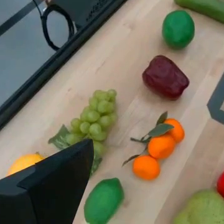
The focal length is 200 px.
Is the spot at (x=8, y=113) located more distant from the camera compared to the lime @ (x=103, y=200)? yes
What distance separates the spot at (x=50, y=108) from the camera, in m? About 0.390 metres from the camera.
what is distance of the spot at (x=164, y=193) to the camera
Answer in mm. The camera is 315 millimetres from the spot at (x=164, y=193).
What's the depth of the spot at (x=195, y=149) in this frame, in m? It's roughly 0.336 metres from the lens.
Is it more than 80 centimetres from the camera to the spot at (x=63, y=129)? no
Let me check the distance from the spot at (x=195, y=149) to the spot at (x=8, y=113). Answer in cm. Around 33.2 centimetres, point to point.
